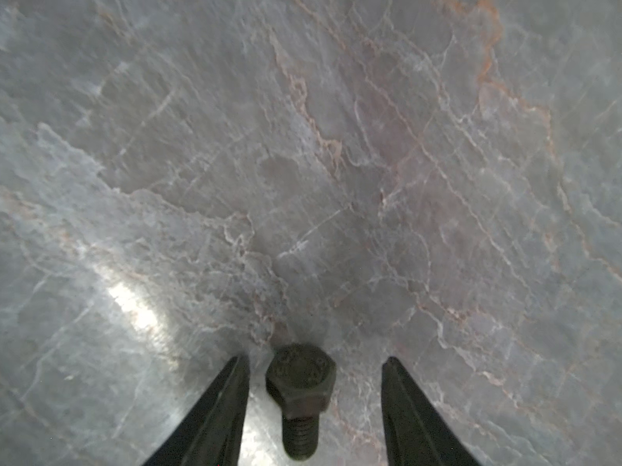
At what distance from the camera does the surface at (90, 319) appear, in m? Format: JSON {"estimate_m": 0.087}
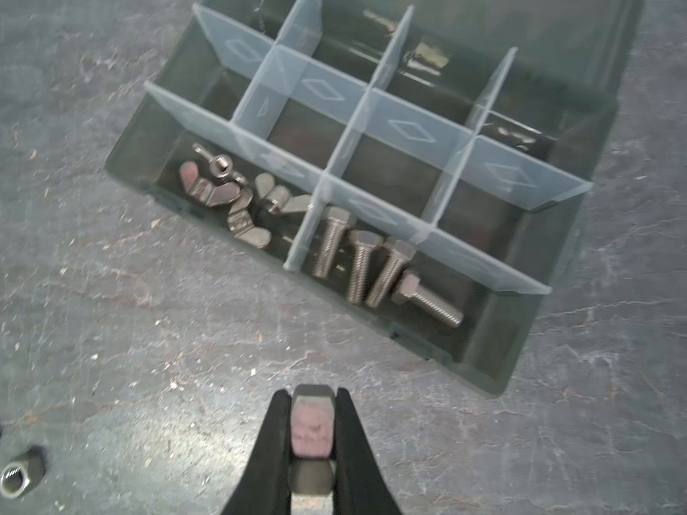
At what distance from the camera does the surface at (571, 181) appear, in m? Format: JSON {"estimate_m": 0.188}
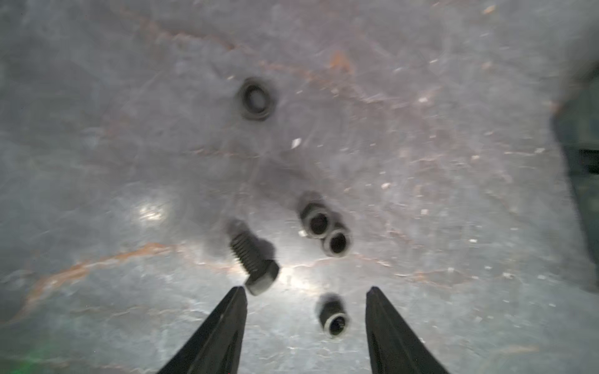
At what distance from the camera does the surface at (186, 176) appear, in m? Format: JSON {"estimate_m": 0.125}
